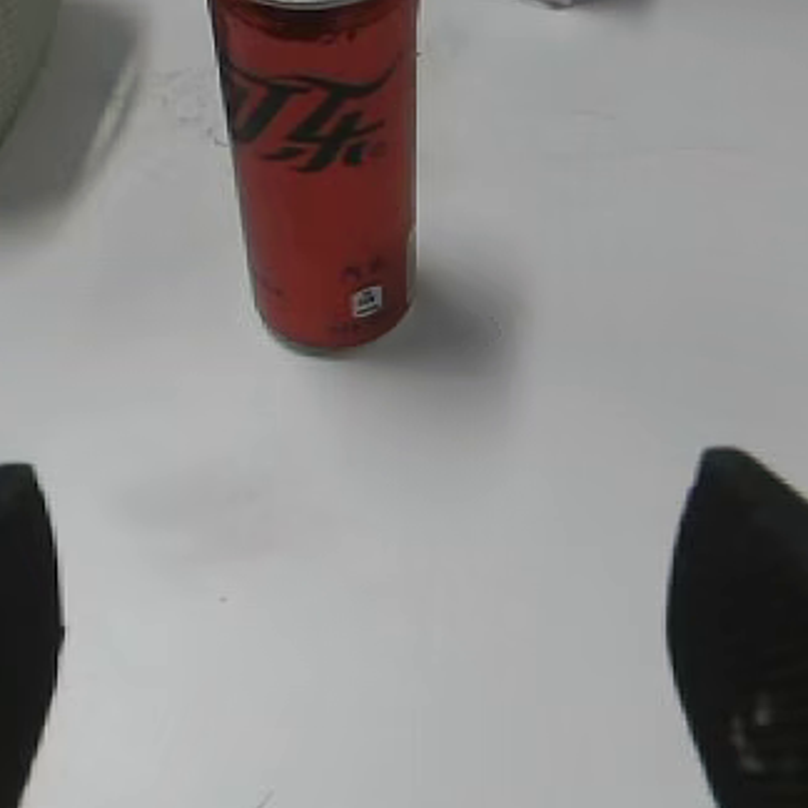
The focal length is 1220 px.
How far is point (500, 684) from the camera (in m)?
0.343
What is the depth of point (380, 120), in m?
0.355
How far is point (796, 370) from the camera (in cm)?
40.8
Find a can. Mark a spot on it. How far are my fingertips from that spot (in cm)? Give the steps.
Where the fingertips would meet: pixel (370, 558), depth ≈ 12.1 cm
Can: pixel (310, 120), depth ≈ 34.4 cm
Forward = object depth − fingertip depth = 34.4 − 12.1 = 22.3 cm
Right of the fingertips ≈ -1.9 cm
Down from the fingertips ≈ -7.6 cm
Distance = √(forward² + right² + down²) = √(22.3² + (-1.9)² + (-7.6)²) = 23.6 cm
